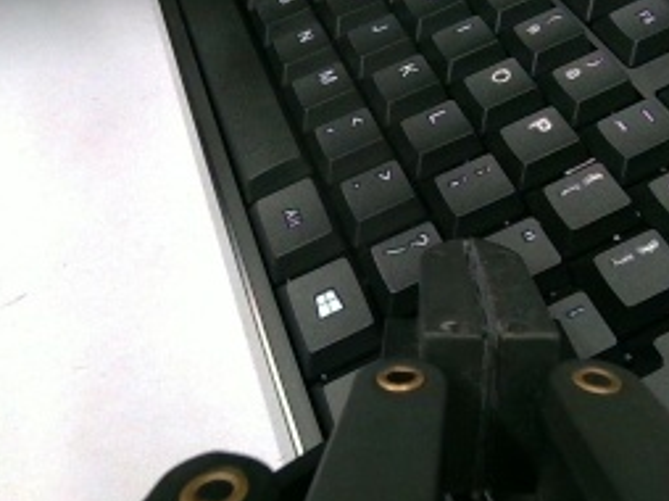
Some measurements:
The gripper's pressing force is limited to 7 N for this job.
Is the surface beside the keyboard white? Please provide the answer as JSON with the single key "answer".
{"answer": "yes"}

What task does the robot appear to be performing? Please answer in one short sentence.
The robot appears to be positioning its closed gripper over a keyboard, possibly to press a key.

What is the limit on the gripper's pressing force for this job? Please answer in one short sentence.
The gripper's pressing force is limited to 7 N.

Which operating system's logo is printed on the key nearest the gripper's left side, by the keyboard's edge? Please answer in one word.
Windows

